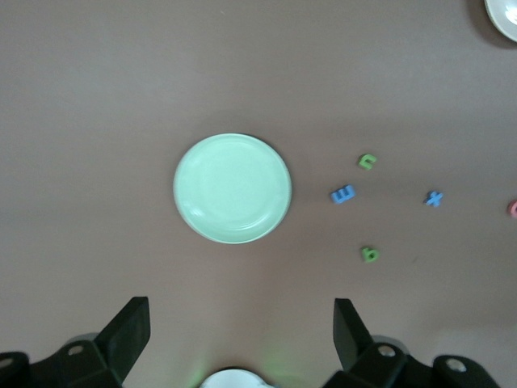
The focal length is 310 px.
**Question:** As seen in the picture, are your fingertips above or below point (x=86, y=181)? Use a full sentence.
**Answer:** The fingertips appear below point (x=86, y=181) in the picture.

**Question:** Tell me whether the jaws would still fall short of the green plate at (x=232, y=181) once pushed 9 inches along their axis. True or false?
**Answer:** True

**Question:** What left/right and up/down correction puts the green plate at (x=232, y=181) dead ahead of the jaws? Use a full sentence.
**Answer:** The horizontal and vertical correction to target the green plate at (x=232, y=181) is 1.7 inches to the left and 2.2 inches up.

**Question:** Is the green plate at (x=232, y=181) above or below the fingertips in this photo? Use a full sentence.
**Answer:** In the photo, the green plate at (x=232, y=181) is above the fingertips.

